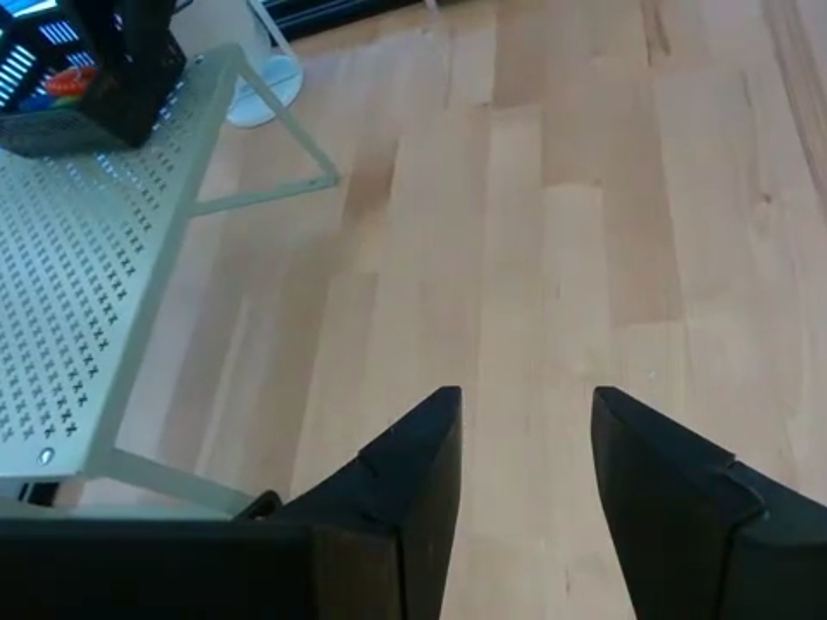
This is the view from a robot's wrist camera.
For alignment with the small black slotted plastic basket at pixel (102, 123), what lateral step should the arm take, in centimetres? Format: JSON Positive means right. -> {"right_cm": -26.1}
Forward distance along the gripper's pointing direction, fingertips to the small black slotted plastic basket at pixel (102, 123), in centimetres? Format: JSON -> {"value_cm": 29.5}
